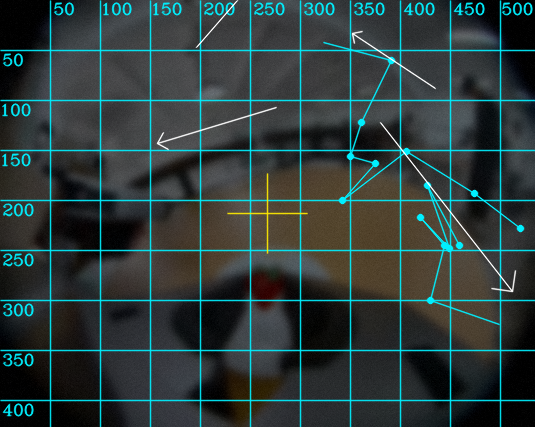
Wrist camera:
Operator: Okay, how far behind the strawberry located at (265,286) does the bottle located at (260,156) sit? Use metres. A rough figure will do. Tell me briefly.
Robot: 0.53 meters more distance.
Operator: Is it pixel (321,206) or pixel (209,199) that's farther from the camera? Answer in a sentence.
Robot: That's pixel (209,199).
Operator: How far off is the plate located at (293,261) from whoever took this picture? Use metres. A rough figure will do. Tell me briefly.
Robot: Approximately 0.16 meters.
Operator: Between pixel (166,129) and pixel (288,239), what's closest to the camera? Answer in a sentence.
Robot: That's pixel (288,239).
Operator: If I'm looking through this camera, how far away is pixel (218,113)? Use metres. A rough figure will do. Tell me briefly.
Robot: 4.41 meters or so.
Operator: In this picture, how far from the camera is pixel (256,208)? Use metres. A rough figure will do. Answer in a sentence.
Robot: The depth is 0.36 meters.
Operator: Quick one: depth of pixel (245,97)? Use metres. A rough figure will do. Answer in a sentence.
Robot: It's roughly 4.20 meters from the lens.
